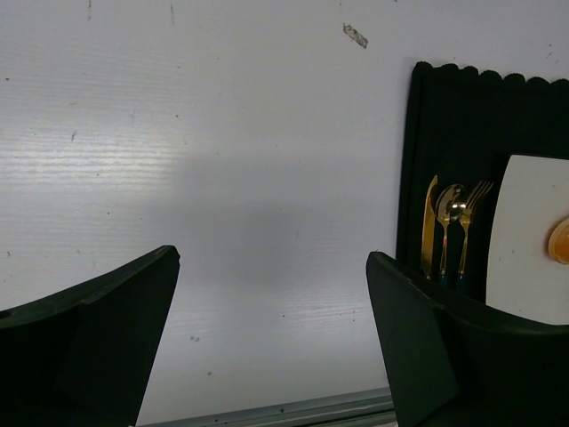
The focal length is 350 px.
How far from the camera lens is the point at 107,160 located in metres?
0.298

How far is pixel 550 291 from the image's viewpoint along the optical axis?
1.452ft

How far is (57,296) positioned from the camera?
0.297 feet

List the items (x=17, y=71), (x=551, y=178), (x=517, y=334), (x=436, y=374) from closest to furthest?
(x=517, y=334)
(x=436, y=374)
(x=17, y=71)
(x=551, y=178)

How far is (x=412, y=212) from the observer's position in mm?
378

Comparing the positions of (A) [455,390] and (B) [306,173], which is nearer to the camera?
(A) [455,390]

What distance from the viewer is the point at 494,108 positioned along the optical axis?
0.395 meters

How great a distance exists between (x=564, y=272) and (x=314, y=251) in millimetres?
344

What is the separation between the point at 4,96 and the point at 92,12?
0.096m

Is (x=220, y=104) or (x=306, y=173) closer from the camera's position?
(x=220, y=104)

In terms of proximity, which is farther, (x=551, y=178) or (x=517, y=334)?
(x=551, y=178)

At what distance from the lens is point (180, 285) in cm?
32.8

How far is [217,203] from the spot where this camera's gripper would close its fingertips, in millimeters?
189

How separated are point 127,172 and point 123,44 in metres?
0.106

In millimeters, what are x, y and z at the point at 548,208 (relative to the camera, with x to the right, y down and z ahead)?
(325, -10, 425)

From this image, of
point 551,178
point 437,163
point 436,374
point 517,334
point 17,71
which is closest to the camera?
point 517,334

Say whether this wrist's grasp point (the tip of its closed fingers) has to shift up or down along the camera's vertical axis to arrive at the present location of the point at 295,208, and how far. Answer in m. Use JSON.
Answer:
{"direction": "up", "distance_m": 0.025}

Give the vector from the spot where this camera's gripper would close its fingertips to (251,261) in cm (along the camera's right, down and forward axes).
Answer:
(-2.7, 2.7, 19.4)

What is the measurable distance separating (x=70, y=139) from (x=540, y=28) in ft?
1.696

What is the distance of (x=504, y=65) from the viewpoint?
0.398 m

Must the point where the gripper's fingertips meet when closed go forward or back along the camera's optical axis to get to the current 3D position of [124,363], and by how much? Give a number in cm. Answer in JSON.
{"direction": "back", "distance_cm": 4.7}

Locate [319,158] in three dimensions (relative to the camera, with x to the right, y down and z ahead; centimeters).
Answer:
(3.5, -5.8, 35.0)

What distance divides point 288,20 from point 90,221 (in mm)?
256

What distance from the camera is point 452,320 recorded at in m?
0.075

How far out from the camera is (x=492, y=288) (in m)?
0.412

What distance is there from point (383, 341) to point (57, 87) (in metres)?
0.309

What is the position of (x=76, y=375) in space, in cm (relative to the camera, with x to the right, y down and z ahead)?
(-4.8, 3.6, 7.9)
